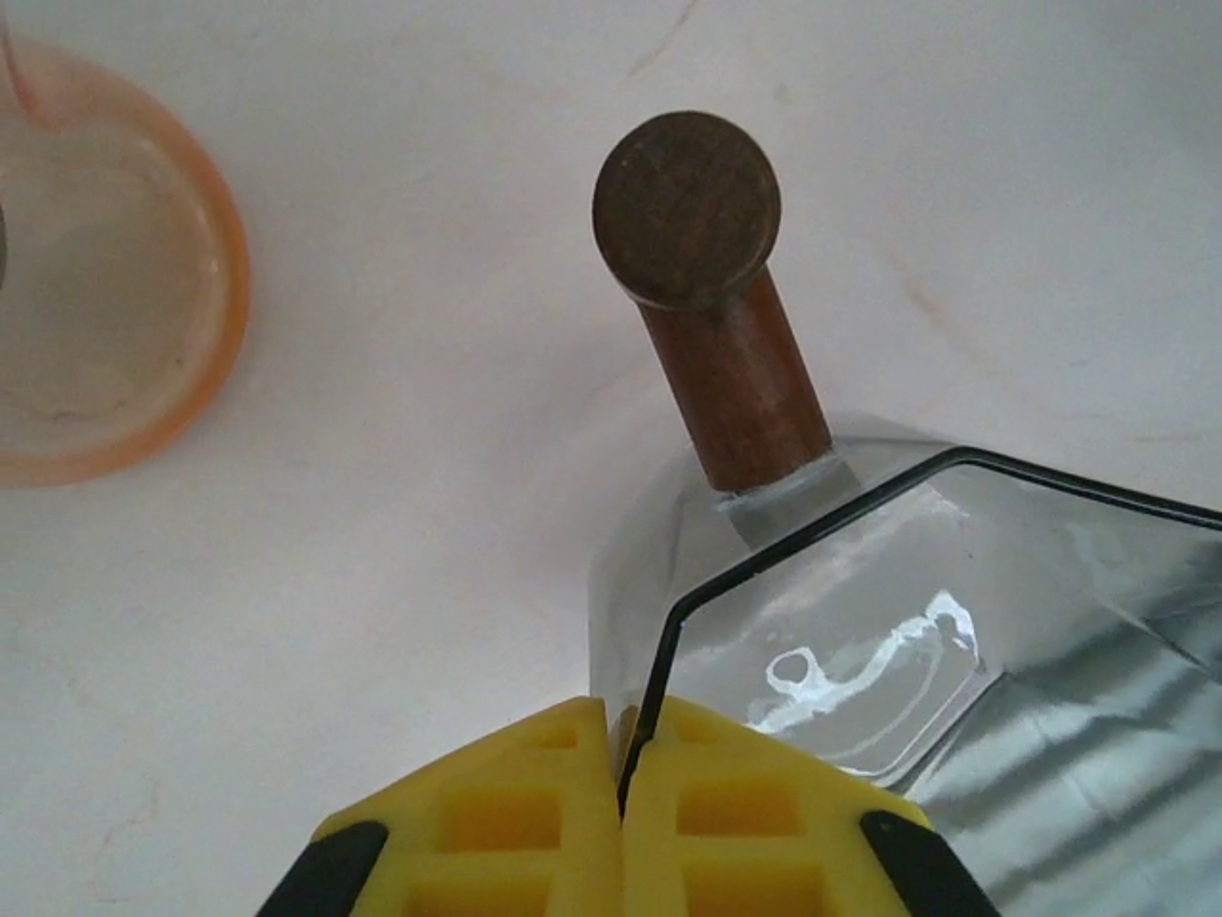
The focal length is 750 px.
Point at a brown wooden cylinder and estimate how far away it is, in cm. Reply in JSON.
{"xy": [684, 191], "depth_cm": 8.0}
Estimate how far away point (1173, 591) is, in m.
0.239
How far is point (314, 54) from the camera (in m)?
0.199
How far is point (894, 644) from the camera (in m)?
0.226
